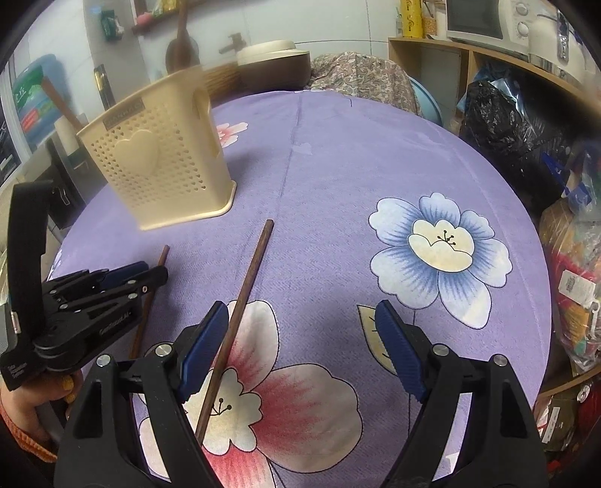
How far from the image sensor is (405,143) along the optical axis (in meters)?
0.284

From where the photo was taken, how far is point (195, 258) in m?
0.202

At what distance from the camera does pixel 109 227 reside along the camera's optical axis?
0.267 meters

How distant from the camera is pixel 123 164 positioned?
0.171 meters

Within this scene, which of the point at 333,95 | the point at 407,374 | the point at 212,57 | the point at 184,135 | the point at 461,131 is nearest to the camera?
the point at 407,374

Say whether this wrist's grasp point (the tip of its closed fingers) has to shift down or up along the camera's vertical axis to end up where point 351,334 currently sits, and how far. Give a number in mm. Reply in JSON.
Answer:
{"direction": "down", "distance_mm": 24}

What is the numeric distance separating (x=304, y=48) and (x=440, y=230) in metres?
1.147

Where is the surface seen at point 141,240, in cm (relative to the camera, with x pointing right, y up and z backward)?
(-19.5, 0.2, -23.3)

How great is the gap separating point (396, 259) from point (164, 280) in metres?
0.200

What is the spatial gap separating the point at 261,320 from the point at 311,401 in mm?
67

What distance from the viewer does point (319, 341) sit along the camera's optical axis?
5.53 inches

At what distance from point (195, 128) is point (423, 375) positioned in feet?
0.728

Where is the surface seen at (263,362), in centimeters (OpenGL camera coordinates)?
(-2.5, -7.8, -13.5)

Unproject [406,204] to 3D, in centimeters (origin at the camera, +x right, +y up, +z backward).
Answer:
(10.3, 3.7, -20.8)

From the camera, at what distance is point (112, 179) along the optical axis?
0.181 m

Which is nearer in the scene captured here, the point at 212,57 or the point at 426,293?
the point at 426,293

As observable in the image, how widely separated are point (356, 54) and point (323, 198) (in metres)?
0.658

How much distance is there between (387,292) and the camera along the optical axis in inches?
6.12

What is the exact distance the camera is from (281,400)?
11.6 centimetres

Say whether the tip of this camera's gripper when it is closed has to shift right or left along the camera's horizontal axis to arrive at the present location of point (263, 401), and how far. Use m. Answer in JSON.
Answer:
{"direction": "left", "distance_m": 0.025}

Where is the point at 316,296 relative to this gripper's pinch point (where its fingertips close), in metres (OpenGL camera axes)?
(0.010, -0.003, -0.033)

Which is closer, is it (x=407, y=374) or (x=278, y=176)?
(x=407, y=374)

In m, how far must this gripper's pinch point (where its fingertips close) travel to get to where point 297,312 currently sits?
0.030

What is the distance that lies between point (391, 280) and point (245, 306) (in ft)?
0.361

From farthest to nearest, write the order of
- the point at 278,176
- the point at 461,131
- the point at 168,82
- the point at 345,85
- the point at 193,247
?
the point at 345,85 > the point at 461,131 > the point at 278,176 > the point at 193,247 > the point at 168,82

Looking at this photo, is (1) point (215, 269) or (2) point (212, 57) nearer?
(1) point (215, 269)

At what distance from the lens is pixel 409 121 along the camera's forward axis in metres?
0.340
